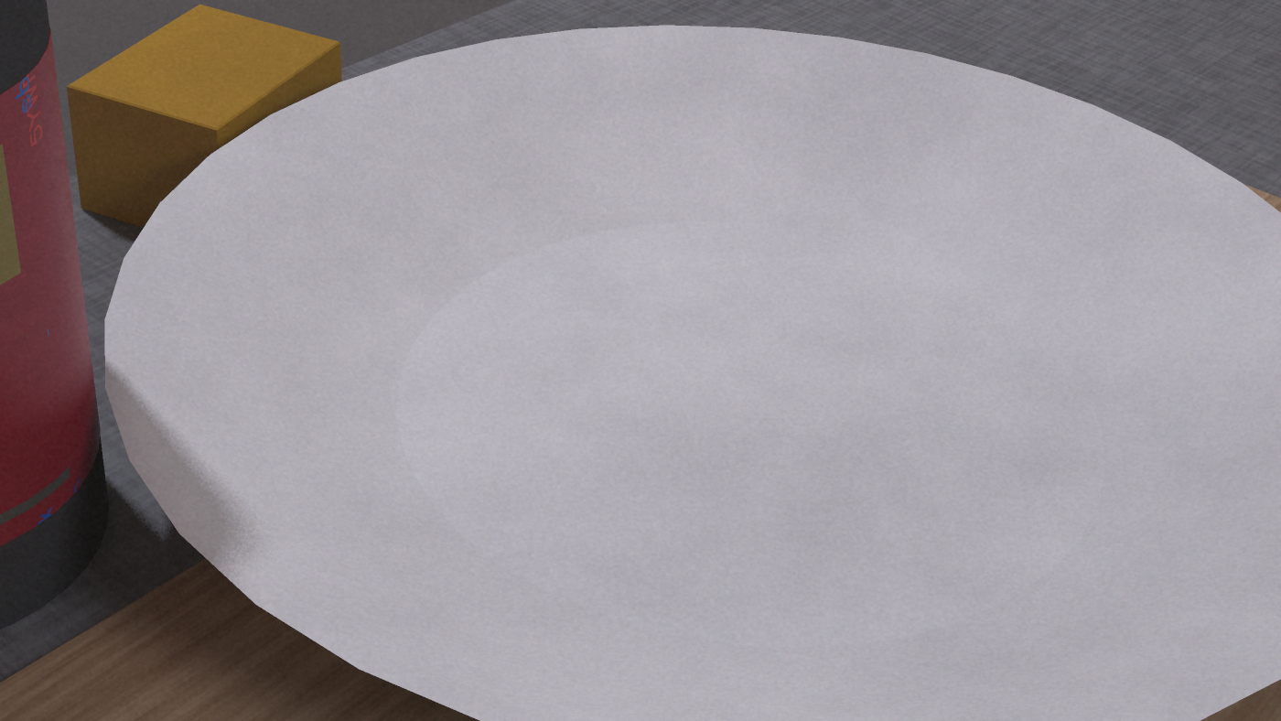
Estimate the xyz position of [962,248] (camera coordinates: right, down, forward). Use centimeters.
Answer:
(6.2, -2.2, 37.4)

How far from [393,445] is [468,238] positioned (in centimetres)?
6.2

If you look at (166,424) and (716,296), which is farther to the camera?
(716,296)

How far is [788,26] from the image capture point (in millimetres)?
468

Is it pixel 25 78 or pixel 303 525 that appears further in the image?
pixel 303 525

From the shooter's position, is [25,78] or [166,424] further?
[166,424]

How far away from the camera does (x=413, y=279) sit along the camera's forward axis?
352mm

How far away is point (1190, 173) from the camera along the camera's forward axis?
14.48 inches

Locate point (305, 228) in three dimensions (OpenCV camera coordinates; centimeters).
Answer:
(-6.0, -2.4, 34.8)

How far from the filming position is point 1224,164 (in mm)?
424

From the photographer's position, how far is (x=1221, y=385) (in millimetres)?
330

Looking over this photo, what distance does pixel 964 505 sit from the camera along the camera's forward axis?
312 mm

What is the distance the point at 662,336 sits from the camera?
347 millimetres

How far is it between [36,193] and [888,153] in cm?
18.7

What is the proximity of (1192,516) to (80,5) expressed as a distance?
71.45 inches

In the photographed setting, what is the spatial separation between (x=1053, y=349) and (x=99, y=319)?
173 millimetres

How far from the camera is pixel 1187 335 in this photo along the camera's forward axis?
34.3cm
